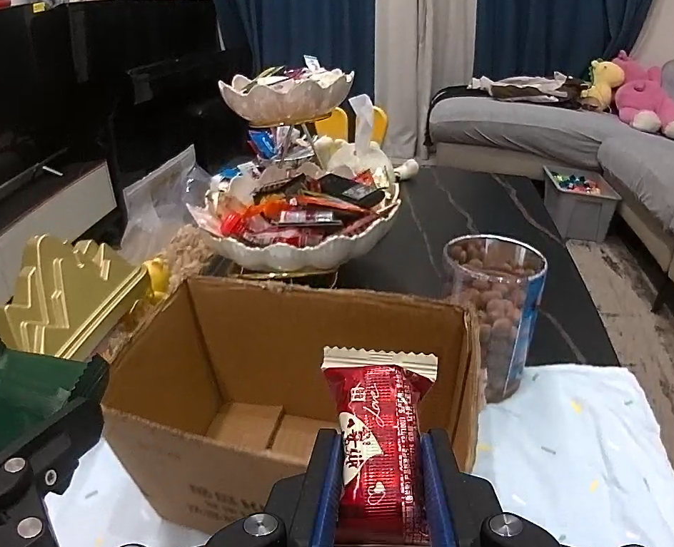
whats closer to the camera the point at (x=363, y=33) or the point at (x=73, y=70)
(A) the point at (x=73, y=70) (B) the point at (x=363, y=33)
A
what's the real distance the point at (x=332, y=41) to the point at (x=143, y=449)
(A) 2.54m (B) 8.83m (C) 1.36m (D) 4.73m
A
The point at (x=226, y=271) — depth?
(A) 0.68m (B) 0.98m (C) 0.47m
A
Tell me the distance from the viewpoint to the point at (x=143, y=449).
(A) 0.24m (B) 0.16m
A
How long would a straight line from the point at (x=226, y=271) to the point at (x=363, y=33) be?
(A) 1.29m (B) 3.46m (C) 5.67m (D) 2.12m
D
